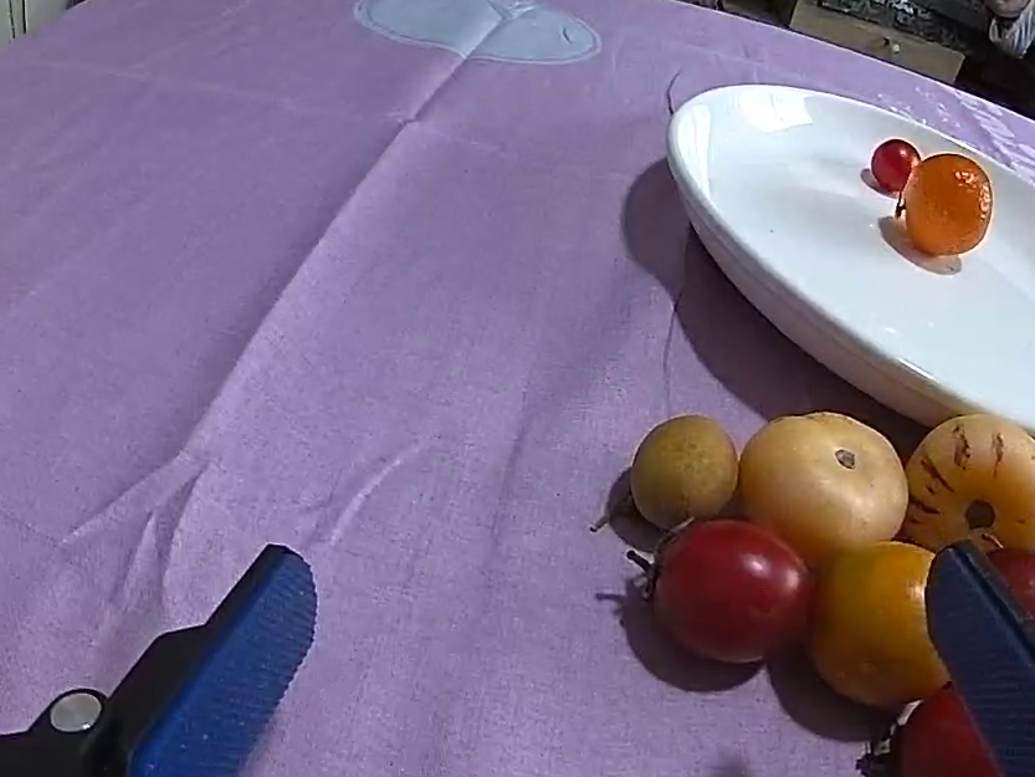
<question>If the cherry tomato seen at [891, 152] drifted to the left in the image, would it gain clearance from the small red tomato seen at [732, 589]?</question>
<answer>No.</answer>
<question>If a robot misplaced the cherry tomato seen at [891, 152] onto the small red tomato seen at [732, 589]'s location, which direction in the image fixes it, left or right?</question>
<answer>Right.</answer>
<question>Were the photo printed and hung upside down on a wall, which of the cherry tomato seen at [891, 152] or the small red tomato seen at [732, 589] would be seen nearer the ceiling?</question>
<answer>The small red tomato.</answer>
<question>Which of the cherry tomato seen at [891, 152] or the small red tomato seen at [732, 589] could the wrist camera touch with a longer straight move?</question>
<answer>The cherry tomato.</answer>
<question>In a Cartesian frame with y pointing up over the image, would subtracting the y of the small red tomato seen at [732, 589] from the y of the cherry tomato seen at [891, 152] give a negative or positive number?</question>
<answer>Positive.</answer>
